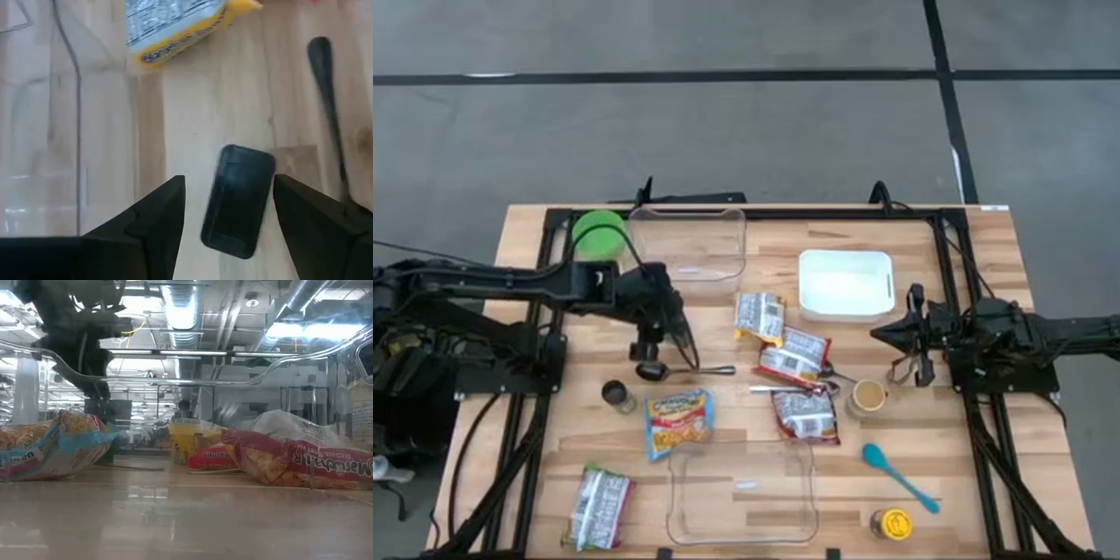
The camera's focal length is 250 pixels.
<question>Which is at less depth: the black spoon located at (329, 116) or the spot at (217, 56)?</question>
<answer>The black spoon located at (329, 116).</answer>
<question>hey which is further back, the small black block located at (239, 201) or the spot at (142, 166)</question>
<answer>The spot at (142, 166).</answer>
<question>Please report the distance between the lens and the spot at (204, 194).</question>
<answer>22.2 centimeters.</answer>
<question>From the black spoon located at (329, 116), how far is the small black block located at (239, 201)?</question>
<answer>12.3 centimeters.</answer>
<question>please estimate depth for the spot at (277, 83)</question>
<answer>21.4 centimeters.</answer>
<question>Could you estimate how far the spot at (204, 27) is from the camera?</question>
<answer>18.7 centimeters.</answer>
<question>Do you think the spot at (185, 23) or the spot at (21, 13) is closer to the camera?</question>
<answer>The spot at (185, 23).</answer>
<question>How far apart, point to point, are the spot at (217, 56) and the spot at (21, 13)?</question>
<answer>24.9 centimeters.</answer>
